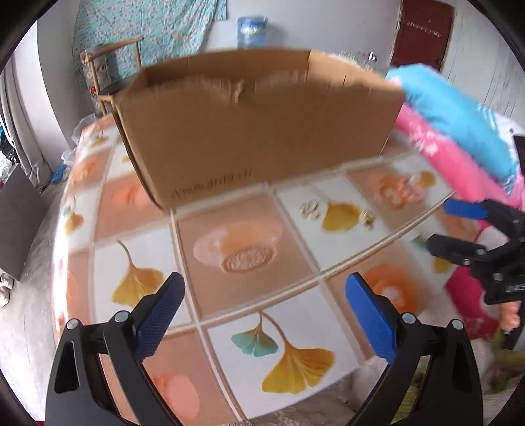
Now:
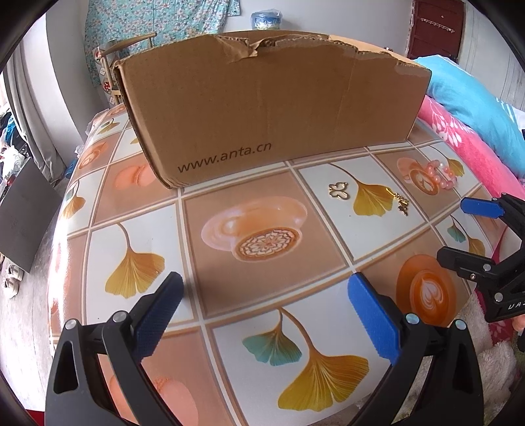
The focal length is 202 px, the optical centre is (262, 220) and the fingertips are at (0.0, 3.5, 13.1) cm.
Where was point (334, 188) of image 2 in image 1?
[306, 207]
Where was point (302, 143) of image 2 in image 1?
[279, 168]
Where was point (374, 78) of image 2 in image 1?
[346, 107]
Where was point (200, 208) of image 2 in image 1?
[191, 228]
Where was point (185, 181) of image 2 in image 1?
[176, 204]
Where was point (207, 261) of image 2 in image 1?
[199, 274]
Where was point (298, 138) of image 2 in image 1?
[275, 164]
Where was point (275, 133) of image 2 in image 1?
[254, 161]
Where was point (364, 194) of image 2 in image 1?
[333, 212]
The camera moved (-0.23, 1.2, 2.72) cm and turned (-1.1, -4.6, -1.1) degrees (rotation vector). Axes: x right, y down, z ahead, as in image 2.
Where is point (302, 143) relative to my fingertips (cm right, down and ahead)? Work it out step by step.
Same point in image 1: (279, 168)
Lens distortion: too large to triangulate
Depth by eye ≈ 16.1 cm
Right of the camera ≈ 3.4 cm
Down from the camera ≈ -6.6 cm
From the fingertips = (right, down, depth) - fingertips = (3.4, -6.6, 16.1) - (0.0, 3.5, 13.1) = (3.4, -10.1, 3.0) cm
If I closed now, would that point be between the fingertips? no
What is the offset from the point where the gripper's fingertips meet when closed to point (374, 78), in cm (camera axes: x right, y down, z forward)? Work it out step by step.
Same point in image 1: (346, 107)
Lens distortion: too large to triangulate
Depth by eye ≈ 11.9 cm
Right of the camera ≈ 9.5 cm
Down from the camera ≈ -12.1 cm
From the fingertips = (right, down, depth) - fingertips = (9.5, -12.1, 11.9) - (0.0, 3.5, 13.1) = (9.5, -15.6, -1.2) cm
If I closed now, would that point be between the fingertips? no
